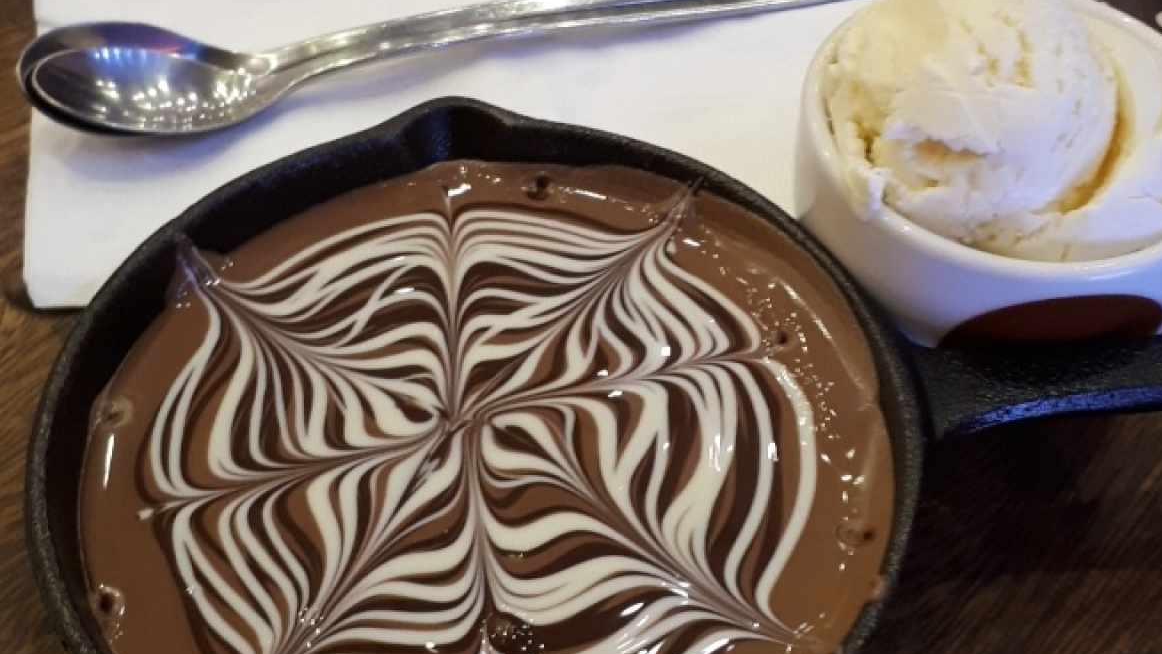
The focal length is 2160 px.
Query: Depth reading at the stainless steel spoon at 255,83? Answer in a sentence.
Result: The estimated depth of the stainless steel spoon at 255,83 from the camera is 44.2 centimeters.
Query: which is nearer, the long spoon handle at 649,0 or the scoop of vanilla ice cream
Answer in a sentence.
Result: Weighing the long spoon handle at 649,0 against the scoop of vanilla ice cream for camera distance, the nearer is the scoop of vanilla ice cream.
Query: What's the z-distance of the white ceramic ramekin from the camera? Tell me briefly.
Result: The depth of the white ceramic ramekin is 37.2 centimeters.
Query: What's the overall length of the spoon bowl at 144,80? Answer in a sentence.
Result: From one end to the other, the spoon bowl at 144,80 is roughly 5.2 centimeters.
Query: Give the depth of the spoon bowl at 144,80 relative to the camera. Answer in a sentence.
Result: Seen from the camera, the spoon bowl at 144,80 lies at a depth of 43.7 centimeters.
